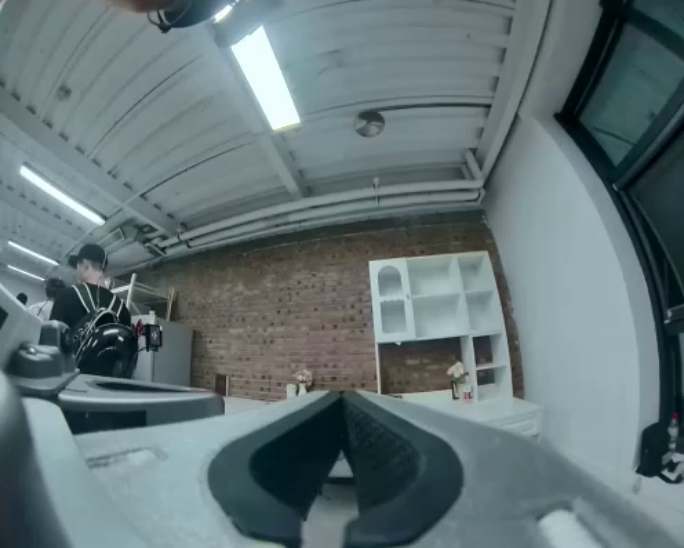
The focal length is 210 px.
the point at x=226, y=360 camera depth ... 1.963 metres
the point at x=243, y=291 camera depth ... 2.226 metres
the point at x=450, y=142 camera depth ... 1.691 metres
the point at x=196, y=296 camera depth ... 2.351 metres
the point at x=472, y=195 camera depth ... 1.766 metres
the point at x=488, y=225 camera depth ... 1.951 metres
